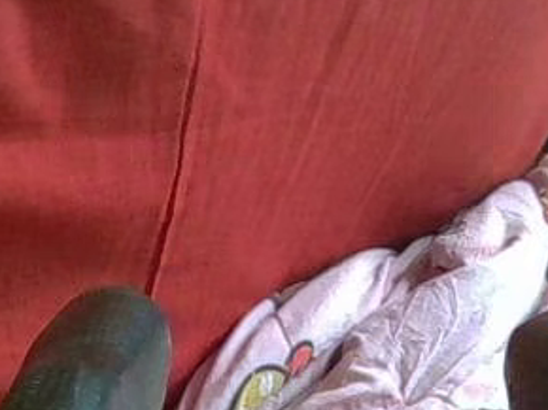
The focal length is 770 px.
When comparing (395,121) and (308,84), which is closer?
(308,84)

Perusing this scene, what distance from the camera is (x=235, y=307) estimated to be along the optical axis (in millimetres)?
528

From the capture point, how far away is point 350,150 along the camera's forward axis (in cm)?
49.3

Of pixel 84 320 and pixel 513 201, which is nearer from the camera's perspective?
pixel 84 320

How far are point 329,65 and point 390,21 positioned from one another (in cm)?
4.8

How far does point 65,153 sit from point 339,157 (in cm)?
24.4

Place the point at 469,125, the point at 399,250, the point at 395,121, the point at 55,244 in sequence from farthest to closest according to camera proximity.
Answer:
the point at 399,250
the point at 469,125
the point at 395,121
the point at 55,244

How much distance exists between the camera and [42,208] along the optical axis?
0.28 m

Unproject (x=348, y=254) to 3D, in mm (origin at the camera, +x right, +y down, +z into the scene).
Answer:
(63, 43, 654)

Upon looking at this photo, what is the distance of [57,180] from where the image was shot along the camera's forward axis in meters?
0.28

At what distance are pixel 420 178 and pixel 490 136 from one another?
0.09 metres

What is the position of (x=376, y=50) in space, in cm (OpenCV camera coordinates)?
(5.5, -8.2, 42.3)

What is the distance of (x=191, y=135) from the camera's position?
32.6 centimetres

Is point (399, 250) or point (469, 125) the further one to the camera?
point (399, 250)

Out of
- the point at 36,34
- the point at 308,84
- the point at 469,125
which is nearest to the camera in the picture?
the point at 36,34

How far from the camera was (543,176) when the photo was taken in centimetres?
86.9

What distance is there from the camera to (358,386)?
53.0 centimetres

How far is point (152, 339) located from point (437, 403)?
0.43 m

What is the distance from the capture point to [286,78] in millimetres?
367

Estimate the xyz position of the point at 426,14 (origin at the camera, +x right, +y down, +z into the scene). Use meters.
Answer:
(0.085, -0.106, 0.440)

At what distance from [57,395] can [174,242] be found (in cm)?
30.5

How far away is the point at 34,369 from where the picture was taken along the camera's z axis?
7.7cm

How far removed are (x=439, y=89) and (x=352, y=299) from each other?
0.583ft
